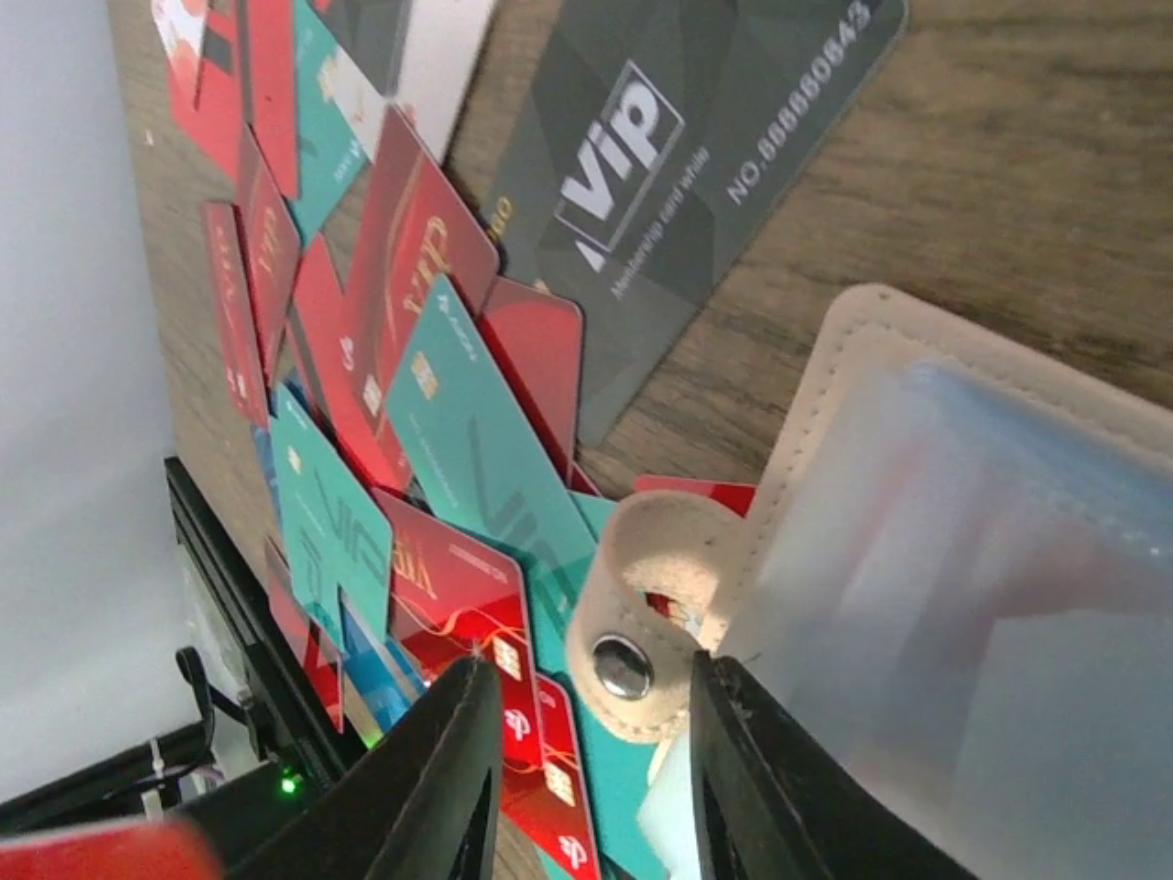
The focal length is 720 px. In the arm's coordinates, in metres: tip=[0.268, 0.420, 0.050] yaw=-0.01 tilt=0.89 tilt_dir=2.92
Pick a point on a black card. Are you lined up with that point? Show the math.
Black card: pixel (673, 114)
Where the gripper would land if lowered vertically: (620, 685)
Offset right in the image ≈ -0.017 m (as if seen from straight overhead; perspective puts the point's pixel right of the landing spot)
Offset up in the image ≈ 0.077 m
Image right, in the arm's axes = (cos(yaw), sin(yaw)) = (cos(-0.01), sin(-0.01)) = (1.000, -0.010)
Image up, in the arm's axes = (-sin(yaw), cos(yaw)) = (0.010, 1.000)
Move = offset right × image right + offset up × image up = -0.017 × (1.000, -0.010) + 0.077 × (0.010, 1.000) = (-0.016, 0.077) m
Goal = tip + move = (0.268, 0.420) + (-0.016, 0.077) = (0.252, 0.497) m
Distance to move = √((-0.016)² + 0.077²) = 0.079 m
Lined up (within 0.02 m)? 0.079 ≥ 0.02, so no
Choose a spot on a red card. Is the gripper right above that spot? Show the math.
Red card: pixel (222, 233)
Where the gripper would land if lowered vertically: (620, 685)
Offset right in the image ≈ -0.261 m
Offset up in the image ≈ 0.061 m
Image right, in the arm's axes = (cos(yaw), sin(yaw)) = (cos(-0.01), sin(-0.01)) = (1.000, -0.010)
Image up, in the arm's axes = (-sin(yaw), cos(yaw)) = (0.010, 1.000)
Move = offset right × image right + offset up × image up = -0.261 × (1.000, -0.010) + 0.061 × (0.010, 1.000) = (-0.260, 0.064) m
Goal = tip + move = (0.268, 0.420) + (-0.260, 0.064) = (0.008, 0.484) m
Distance to move = √((-0.260)² + 0.064²) = 0.268 m
Lined up (within 0.02 m)? 0.268 ≥ 0.02, so no
